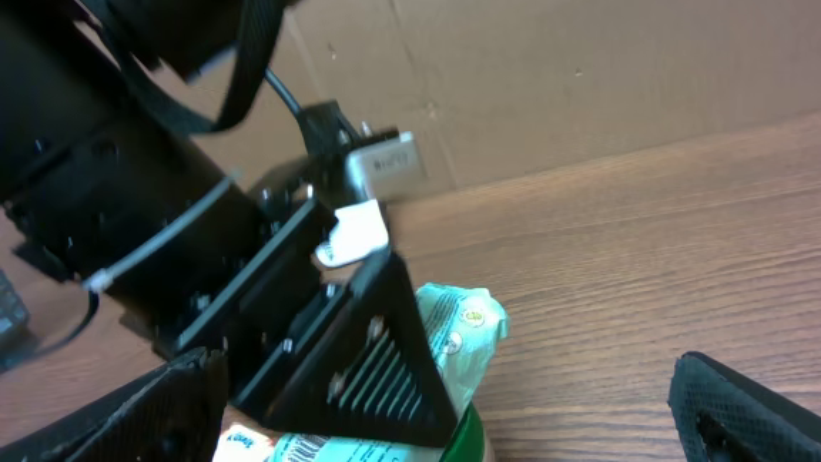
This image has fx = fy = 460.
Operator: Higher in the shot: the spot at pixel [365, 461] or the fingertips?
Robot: The fingertips.
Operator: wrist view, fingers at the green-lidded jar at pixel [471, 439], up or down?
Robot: Down.
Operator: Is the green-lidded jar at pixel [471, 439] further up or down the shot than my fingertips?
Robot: Down.
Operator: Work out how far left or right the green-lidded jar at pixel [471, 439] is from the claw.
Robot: 0.3 inches to the right.
